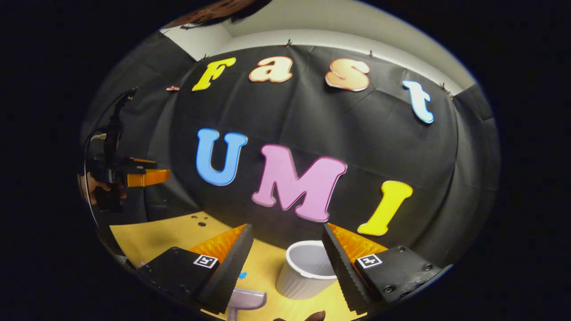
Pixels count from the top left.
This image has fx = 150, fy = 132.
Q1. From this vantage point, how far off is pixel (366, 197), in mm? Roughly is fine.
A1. 508 millimetres.

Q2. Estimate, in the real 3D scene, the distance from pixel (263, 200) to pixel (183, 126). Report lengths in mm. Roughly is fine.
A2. 800 millimetres.

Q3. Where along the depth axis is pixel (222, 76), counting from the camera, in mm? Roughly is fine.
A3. 671 millimetres.

